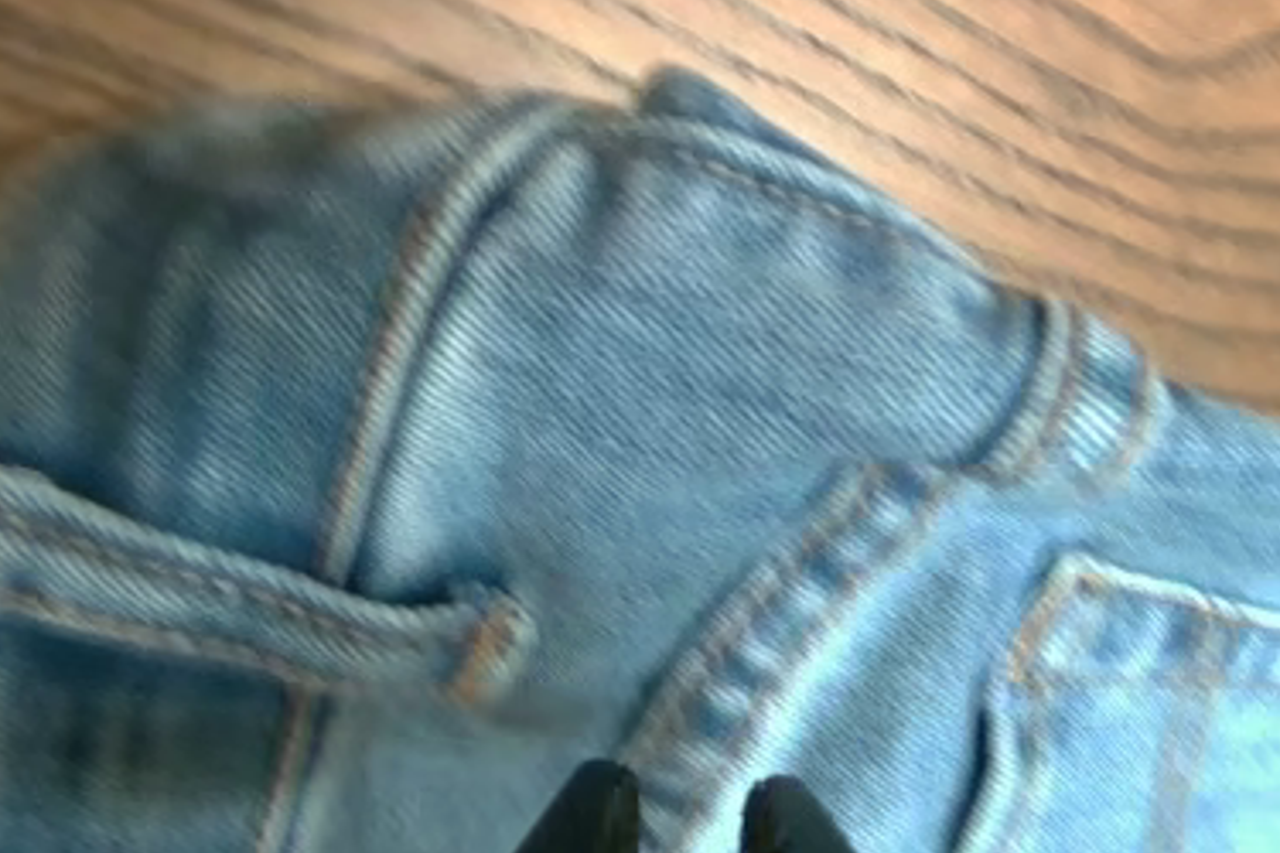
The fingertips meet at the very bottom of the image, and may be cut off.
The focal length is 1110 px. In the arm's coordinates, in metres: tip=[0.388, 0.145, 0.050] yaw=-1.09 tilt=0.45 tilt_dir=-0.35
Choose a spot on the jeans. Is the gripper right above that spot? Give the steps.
Jeans: pixel (469, 445)
Where the gripper would land: (559, 633)
Error right in the image ≈ -0.012 m
Error up in the image ≈ 0.025 m
Image right, in the arm's axes = (cos(yaw), sin(yaw)) = (cos(-1.09), sin(-1.09)) = (0.462, -0.887)
Image up, in the arm's axes = (-sin(yaw), cos(yaw)) = (0.887, 0.462)
Move = error right * image right + error up * image up = -0.012 * (0.462, -0.887) + 0.025 * (0.887, 0.462) = (0.017, 0.022) m
Target = tip + move = (0.388, 0.145) + (0.017, 0.022) = (0.405, 0.167) m
Distance to move = sqrt(0.017^2 + 0.022^2) = 0.028 m
Lined up (within 0.02 m)? 0.028 >= 0.02, so no
